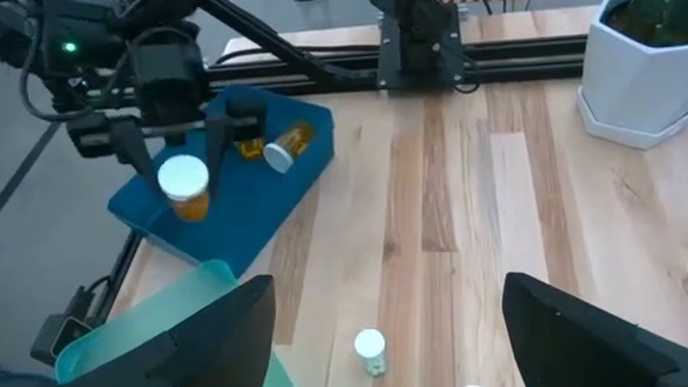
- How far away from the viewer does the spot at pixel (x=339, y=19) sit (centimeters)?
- From the viewpoint of this photo, the spot at pixel (x=339, y=19) is 241.2 cm away.
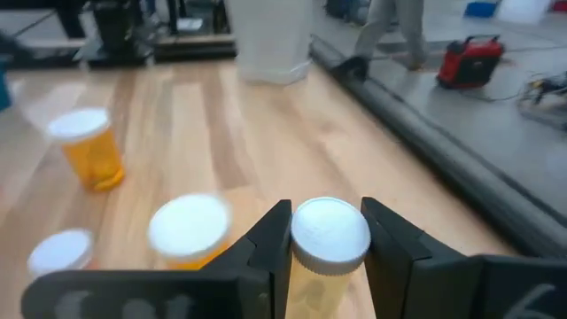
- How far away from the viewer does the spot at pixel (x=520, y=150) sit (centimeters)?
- From the viewpoint of this photo, the spot at pixel (x=520, y=150) is 195.3 cm away.
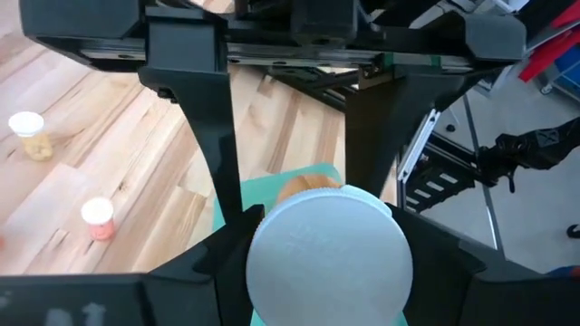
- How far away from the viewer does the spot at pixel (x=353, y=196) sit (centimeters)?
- From the viewpoint of this photo, the spot at pixel (x=353, y=196) is 7.6 cm away.
